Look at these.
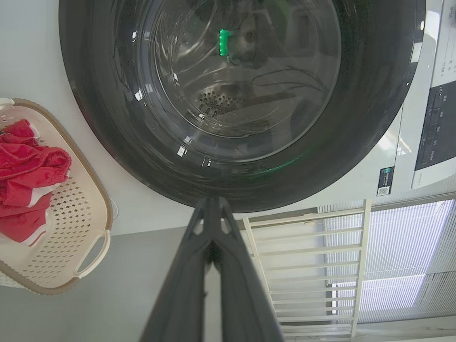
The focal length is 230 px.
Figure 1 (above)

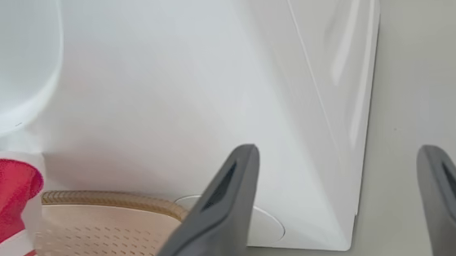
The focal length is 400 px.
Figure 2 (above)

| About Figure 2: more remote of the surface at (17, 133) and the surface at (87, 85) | the surface at (17, 133) |
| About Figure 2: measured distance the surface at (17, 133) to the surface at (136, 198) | 105 mm |
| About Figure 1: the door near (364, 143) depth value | 346 mm |
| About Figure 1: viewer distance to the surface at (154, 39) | 340 mm |
